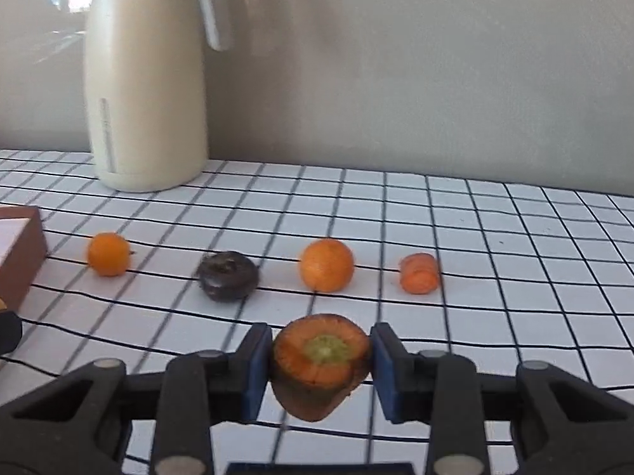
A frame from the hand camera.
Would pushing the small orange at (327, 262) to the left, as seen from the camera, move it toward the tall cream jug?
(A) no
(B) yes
B

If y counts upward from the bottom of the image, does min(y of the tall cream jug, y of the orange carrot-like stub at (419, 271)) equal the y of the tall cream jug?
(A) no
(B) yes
A

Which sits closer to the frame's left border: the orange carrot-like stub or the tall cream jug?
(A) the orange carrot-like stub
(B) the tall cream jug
B

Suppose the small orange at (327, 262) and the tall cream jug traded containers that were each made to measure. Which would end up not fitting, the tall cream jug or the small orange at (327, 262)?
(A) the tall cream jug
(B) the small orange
A

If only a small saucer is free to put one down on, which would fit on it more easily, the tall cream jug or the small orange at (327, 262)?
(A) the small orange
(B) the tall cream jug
A

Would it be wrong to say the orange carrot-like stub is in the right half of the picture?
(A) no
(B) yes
A

